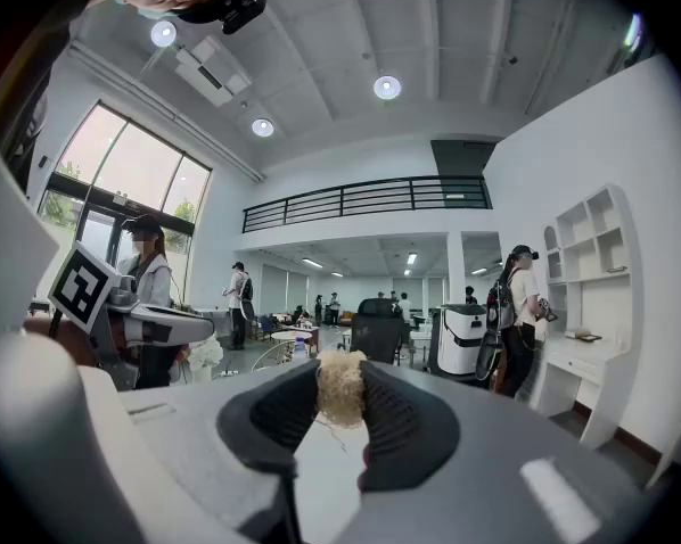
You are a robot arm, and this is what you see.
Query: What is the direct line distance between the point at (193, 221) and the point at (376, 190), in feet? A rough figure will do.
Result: 15 feet.
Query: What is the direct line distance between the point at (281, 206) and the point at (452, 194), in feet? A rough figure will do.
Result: 13 feet.
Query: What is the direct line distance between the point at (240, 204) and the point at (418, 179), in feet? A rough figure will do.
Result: 16 feet.
